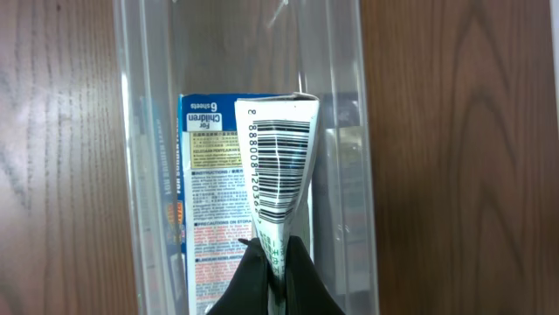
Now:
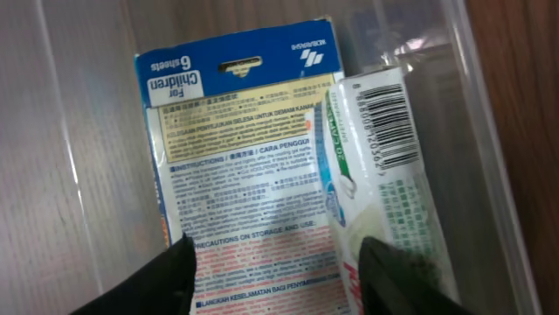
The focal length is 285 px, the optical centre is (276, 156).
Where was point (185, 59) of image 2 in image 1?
[214, 104]
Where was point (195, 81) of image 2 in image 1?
[218, 120]
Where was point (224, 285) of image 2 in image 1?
[215, 250]
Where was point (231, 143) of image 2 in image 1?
[233, 163]
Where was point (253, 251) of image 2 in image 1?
[236, 231]
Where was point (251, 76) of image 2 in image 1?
hidden
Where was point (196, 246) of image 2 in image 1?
[201, 224]
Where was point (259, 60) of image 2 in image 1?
hidden
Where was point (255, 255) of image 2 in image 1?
[237, 234]
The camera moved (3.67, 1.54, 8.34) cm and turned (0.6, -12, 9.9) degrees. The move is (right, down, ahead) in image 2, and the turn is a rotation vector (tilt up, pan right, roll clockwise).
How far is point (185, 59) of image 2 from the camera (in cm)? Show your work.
Same point in image 1: (214, 104)
Lens distortion: small
Without the rotation = (214, 104) rotated by (-0.6, 12, -9.9) degrees = (267, 114)
Disparity in x = 267 - 185 = 82 px
Pixels from centre = 267 - 276 = -9 px
Depth = (focal length * move right - pixels from centre * move ahead) / disparity = (285 * 3.67 - (-9) * 8.34) / 82 = (1045.95 - (-75.06)) / 82 = 1121.01 / 82 = 13.7 cm
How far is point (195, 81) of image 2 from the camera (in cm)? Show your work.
Same point in image 1: (218, 120)
Lens distortion: small
Without the rotation = (218, 120) rotated by (-0.6, 12, -9.9) degrees = (273, 129)
Disparity in x = 273 - 195 = 78 px
Pixels from centre = 273 - 276 = -3 px
Depth = (focal length * move right - pixels from centre * move ahead) / disparity = (285 * 3.67 - (-3) * 8.34) / 78 = (1045.95 - (-25.02)) / 78 = 1070.97 / 78 = 13.7 cm
